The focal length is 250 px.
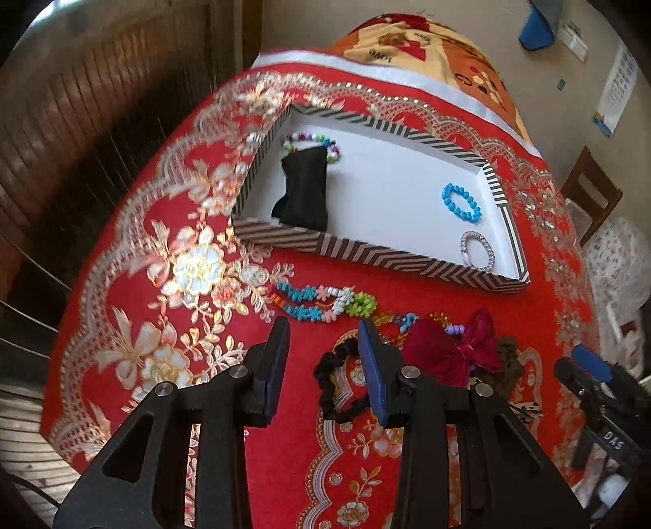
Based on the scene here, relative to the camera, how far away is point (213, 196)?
0.26m

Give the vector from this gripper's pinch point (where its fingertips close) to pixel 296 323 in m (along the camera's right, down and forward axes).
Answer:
(-0.022, 0.013, 0.075)

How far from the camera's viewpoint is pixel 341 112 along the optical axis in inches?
12.25

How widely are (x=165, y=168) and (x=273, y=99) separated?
0.722 ft

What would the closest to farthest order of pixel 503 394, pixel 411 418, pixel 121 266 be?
pixel 411 418 < pixel 503 394 < pixel 121 266

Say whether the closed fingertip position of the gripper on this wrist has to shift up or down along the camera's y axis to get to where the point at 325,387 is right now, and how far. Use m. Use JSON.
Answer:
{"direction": "down", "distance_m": 0.059}

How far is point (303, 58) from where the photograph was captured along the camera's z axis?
1.215ft

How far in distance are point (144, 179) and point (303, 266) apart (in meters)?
0.25

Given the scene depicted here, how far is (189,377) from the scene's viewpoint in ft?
0.56

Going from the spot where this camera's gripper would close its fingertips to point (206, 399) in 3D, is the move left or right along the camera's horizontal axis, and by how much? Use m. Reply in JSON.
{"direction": "left", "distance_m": 0.034}

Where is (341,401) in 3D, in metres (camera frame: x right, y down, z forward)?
(0.016, 0.108, 0.181)

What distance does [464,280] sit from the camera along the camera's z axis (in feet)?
0.76

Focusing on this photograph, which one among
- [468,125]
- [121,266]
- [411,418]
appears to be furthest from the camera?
[468,125]

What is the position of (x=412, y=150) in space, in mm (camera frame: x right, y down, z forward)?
(141, -181, 343)

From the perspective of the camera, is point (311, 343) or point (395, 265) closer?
point (311, 343)

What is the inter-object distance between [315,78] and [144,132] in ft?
1.15

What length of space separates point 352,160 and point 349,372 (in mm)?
255

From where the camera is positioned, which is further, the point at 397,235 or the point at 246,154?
the point at 246,154

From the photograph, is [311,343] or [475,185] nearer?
[311,343]

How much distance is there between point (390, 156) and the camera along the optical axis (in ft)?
1.07

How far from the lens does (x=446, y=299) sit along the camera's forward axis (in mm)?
235

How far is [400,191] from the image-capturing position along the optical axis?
29.3cm

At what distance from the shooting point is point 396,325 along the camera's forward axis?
0.21m

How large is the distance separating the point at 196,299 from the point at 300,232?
0.361ft

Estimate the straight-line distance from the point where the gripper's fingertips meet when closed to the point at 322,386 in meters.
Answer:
0.08

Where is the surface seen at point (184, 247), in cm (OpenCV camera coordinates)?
(-13.7, -1.9, 22.3)

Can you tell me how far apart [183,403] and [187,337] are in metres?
0.14
